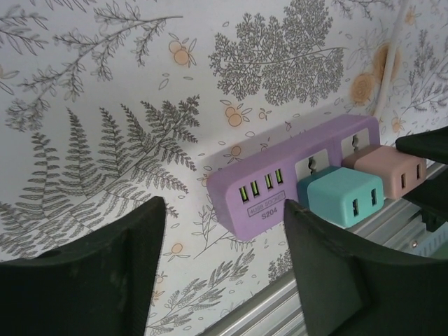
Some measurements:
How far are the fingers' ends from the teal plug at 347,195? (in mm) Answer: 83 mm.
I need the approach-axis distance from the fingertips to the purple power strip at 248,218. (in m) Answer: 0.019 m.
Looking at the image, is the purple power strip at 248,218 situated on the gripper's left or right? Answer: Right.
